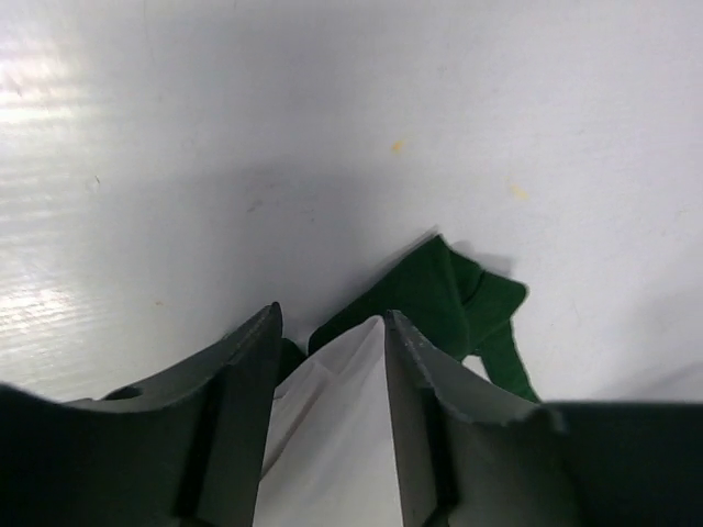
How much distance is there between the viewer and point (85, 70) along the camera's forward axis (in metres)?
0.124

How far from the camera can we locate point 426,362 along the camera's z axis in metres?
0.096

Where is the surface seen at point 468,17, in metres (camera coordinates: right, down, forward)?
(0.047, -0.098, 0.167)

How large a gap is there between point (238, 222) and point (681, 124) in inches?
9.91

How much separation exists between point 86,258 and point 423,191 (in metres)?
0.130

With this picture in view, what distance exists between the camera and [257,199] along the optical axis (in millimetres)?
157

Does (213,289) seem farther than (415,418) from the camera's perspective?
Yes

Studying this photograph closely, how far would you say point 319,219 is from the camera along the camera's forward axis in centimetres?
16.9

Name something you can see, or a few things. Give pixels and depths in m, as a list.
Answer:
- green sleeve (439,291): 0.184 m

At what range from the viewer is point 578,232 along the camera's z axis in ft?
0.773

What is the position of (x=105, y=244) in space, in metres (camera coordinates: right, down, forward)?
(-0.081, -0.007, 0.141)

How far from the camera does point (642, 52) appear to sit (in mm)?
210

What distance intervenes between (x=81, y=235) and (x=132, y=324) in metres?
0.036

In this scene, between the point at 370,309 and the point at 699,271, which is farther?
the point at 699,271

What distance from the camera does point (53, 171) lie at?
129mm

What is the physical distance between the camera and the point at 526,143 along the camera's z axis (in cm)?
19.9

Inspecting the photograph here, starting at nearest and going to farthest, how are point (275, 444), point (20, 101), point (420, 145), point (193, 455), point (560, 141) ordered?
point (193, 455) < point (20, 101) < point (275, 444) < point (420, 145) < point (560, 141)

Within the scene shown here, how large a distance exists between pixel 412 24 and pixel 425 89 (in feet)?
0.078
